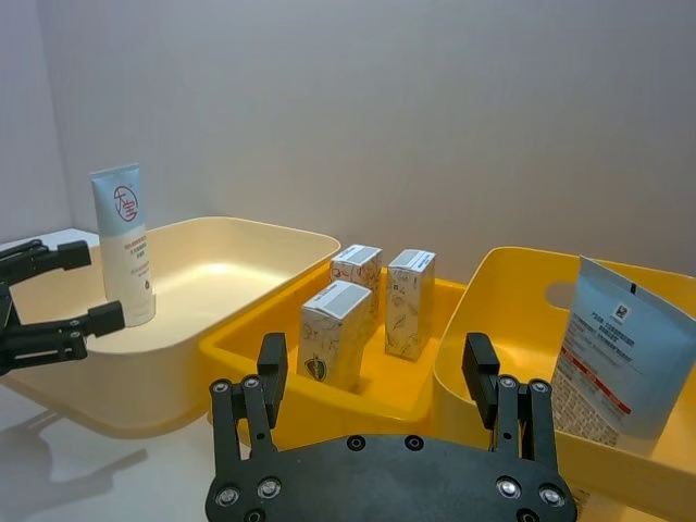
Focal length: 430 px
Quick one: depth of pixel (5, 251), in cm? 28.2 centimeters
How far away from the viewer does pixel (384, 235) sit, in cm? 55.4 centimeters
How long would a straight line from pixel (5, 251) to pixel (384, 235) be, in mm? 387 millimeters
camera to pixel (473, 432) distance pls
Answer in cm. 21.1 centimeters
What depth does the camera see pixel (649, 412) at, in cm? 18.9 centimeters
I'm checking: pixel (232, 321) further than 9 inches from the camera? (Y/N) Y
